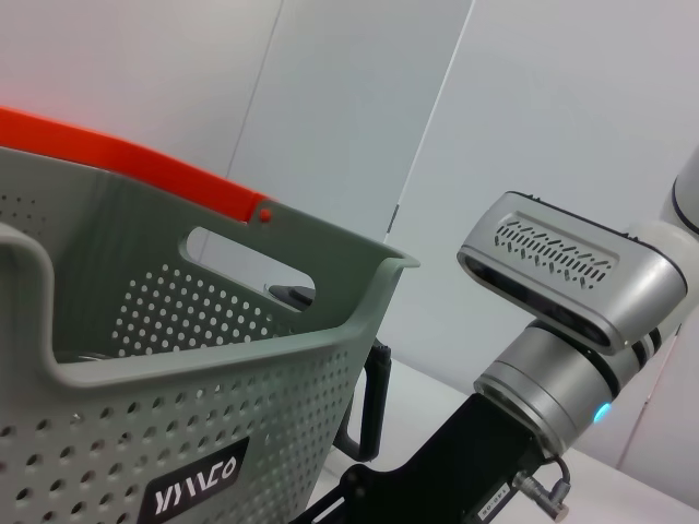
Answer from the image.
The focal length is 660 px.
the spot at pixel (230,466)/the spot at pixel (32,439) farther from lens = spot at pixel (230,466)
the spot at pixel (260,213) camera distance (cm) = 45.4
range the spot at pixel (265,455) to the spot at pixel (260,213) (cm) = 20.2
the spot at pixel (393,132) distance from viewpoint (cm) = 87.5
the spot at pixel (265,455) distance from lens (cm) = 29.3
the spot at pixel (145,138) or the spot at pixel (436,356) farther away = spot at pixel (436,356)
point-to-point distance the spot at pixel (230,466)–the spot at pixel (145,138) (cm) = 32.1
